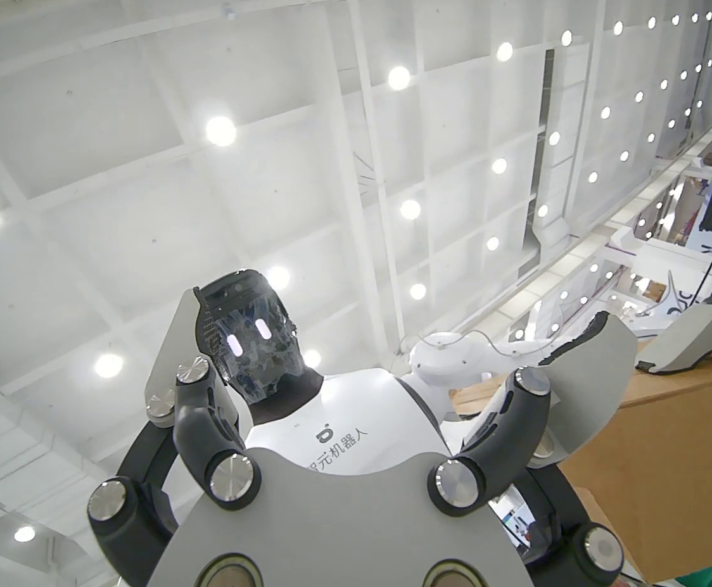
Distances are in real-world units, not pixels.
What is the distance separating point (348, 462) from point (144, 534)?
307mm

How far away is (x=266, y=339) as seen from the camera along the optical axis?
495 millimetres

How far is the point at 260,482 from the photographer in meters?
0.062

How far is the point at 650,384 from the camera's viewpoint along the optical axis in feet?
0.415

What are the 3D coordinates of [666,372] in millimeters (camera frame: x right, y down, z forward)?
(139, 36, 128)

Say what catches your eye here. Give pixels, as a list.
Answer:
- carton (669, 449)

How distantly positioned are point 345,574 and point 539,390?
0.055m

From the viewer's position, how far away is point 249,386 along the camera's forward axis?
480 mm

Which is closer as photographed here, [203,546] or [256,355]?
[203,546]

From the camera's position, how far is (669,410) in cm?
11.8

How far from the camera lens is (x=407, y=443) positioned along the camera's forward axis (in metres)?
0.358

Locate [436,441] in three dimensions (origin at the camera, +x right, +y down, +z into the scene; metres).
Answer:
(0.093, 0.181, 0.372)

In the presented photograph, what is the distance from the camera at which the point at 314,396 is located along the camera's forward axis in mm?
451

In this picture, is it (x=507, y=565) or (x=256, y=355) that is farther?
(x=256, y=355)

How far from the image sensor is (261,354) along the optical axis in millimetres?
484

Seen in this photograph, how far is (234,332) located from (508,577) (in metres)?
0.488

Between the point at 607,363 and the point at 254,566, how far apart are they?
87 millimetres

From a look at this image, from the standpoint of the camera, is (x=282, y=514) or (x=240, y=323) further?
(x=240, y=323)
